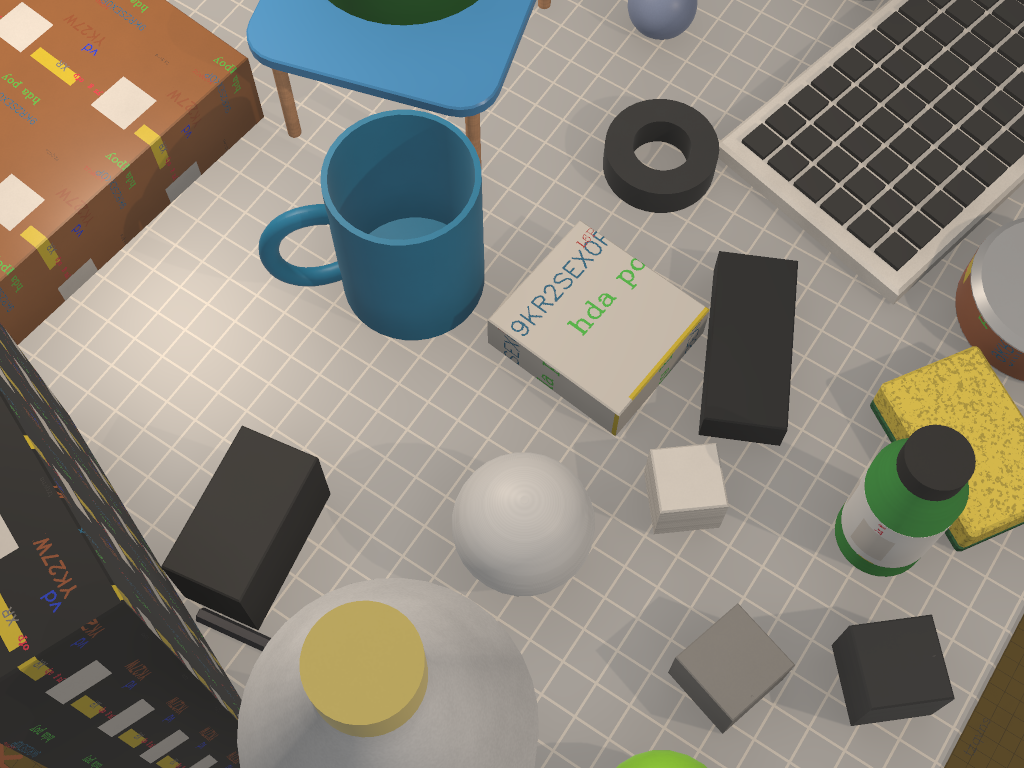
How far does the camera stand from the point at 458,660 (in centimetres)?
36.4

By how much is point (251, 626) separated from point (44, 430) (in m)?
0.211

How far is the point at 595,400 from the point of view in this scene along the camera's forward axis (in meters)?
0.665

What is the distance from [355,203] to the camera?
27.29 inches

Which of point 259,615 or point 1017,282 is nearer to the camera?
point 259,615

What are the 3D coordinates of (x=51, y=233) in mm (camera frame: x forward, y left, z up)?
(670, 229, 75)

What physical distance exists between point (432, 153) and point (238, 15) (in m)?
0.200

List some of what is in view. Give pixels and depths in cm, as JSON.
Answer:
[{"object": "block", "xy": [730, 668], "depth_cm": 60.3}]

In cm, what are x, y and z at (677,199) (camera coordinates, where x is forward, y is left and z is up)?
(72.8, -8.9, 10.0)

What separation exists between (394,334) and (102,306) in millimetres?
157

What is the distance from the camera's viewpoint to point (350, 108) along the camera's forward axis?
2.517 ft

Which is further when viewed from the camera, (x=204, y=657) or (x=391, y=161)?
(x=391, y=161)

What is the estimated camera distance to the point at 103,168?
68.6 centimetres

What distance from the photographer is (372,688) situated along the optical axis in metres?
0.320

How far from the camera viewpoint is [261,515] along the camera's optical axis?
61.2cm

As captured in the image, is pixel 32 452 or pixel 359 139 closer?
pixel 32 452

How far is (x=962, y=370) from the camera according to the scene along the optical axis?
671mm

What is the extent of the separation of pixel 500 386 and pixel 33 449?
34.3 cm
